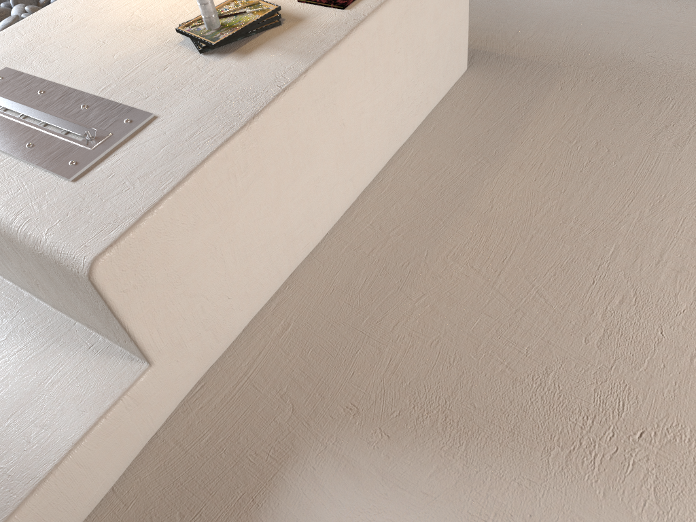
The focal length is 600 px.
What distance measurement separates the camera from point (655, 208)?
1.95 meters

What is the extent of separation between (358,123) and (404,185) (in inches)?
12.4

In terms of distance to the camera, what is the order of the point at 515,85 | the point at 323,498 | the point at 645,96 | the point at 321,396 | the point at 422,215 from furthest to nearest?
the point at 515,85
the point at 645,96
the point at 422,215
the point at 321,396
the point at 323,498

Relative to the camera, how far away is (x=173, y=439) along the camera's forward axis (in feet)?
5.38

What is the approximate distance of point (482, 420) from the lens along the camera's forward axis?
1.55 metres

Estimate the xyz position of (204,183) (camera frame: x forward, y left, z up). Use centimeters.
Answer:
(150, 36, 19)

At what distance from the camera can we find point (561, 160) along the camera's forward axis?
2171mm

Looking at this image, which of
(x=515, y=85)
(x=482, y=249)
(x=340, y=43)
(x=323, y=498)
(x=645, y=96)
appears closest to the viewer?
(x=323, y=498)

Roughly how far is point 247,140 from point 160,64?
51 centimetres

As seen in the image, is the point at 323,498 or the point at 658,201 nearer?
the point at 323,498

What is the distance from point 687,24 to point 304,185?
1.97 metres

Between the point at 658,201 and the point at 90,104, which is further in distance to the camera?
the point at 658,201

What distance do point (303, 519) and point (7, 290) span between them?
1136 mm

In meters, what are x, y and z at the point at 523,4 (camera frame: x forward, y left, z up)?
(2.96, -0.86, 1.26)

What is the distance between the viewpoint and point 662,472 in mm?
1404

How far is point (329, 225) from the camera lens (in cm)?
209

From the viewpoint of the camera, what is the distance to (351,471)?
4.95 feet

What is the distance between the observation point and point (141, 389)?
5.10ft

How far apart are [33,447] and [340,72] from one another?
1.31m

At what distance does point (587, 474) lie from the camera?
4.68ft

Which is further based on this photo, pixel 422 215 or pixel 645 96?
pixel 645 96

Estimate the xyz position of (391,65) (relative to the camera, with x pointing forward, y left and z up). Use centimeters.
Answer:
(207, -15, 67)

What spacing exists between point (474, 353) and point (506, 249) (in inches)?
16.0
